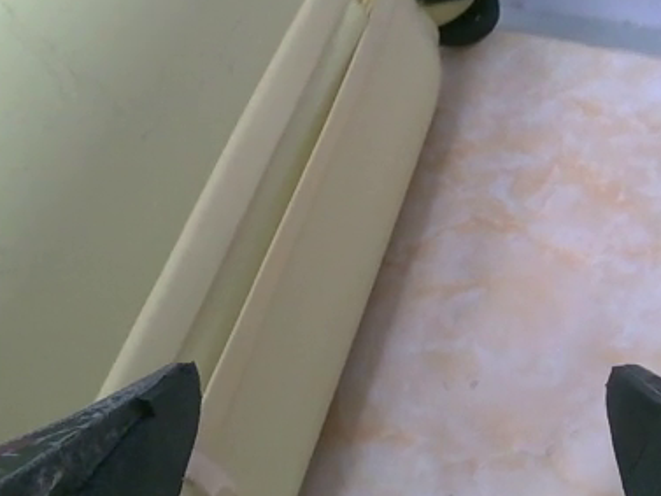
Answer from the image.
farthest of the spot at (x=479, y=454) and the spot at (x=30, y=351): spot at (x=479, y=454)
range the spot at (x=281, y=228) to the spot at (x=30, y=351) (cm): 9.6
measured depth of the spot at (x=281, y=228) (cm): 26.2
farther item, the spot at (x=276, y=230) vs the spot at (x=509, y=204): spot at (x=509, y=204)
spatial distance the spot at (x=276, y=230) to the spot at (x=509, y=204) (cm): 14.3
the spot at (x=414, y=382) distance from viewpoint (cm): 32.2
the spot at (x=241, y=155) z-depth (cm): 24.7
